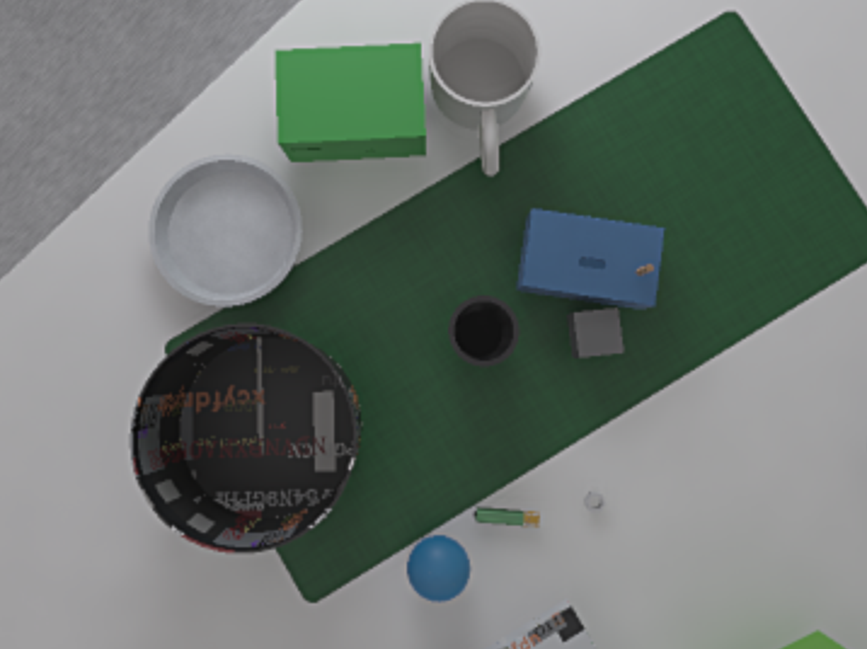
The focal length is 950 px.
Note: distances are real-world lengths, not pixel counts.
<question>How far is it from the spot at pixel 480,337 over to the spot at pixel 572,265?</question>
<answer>8.6 cm</answer>
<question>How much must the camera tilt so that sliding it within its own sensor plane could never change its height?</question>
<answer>2 deg</answer>
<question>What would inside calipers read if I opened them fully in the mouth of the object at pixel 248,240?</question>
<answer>9.9 cm</answer>
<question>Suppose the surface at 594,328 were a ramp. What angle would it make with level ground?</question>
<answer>0 deg</answer>
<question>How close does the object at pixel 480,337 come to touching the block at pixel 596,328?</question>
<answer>4.2 cm</answer>
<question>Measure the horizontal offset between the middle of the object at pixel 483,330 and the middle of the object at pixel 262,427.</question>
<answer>16.0 cm</answer>
